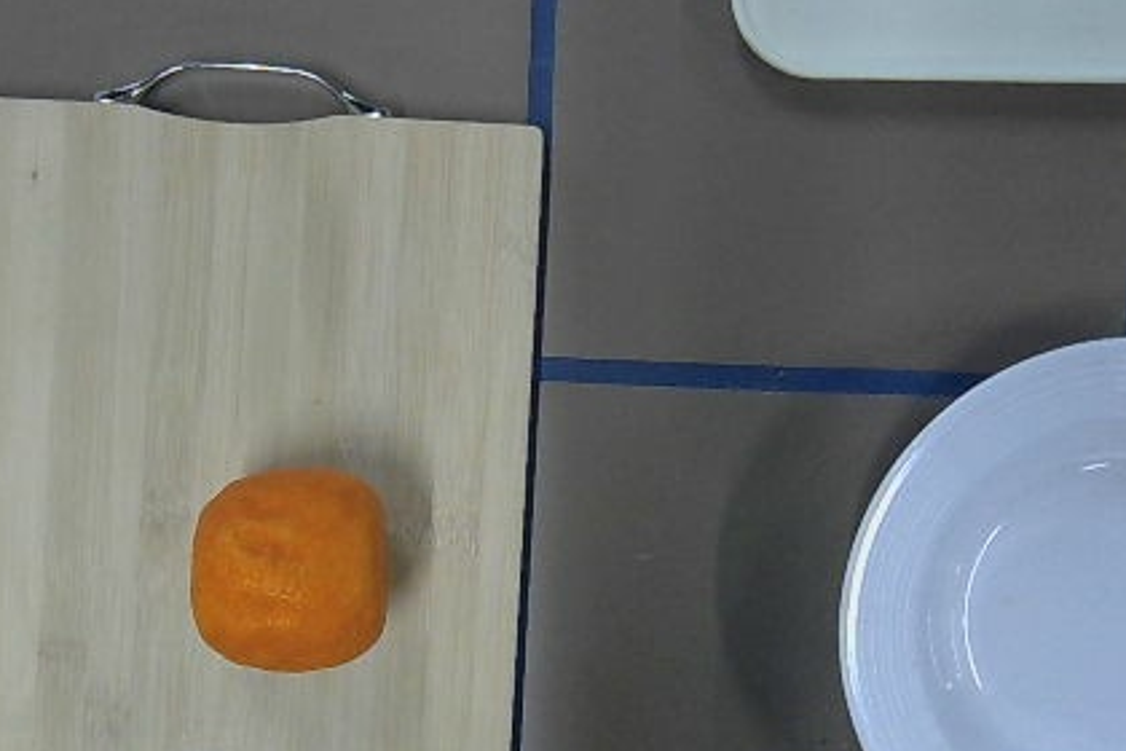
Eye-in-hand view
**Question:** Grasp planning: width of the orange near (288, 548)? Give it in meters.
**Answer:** Around 0.069 m across.

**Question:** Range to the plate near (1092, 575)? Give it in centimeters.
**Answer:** It's roughly 49.3 cm from the lens.

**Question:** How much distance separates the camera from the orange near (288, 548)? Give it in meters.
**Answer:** Roughly 0.435 m.

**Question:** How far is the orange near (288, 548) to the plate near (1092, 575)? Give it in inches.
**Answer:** It comes to 12.5 in.

